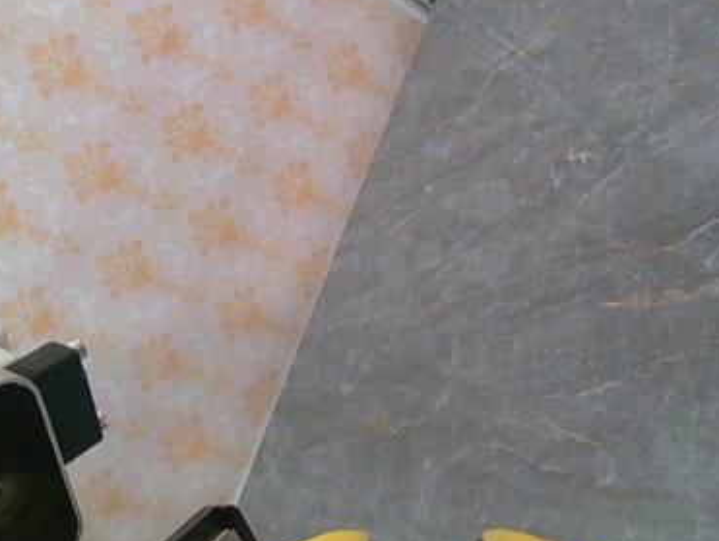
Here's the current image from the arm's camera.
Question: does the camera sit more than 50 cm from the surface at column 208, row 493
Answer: Yes

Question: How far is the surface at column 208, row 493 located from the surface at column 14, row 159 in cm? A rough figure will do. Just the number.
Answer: 37

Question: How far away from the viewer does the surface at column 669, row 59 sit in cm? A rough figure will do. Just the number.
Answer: 47

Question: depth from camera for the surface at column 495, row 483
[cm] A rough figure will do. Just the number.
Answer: 46

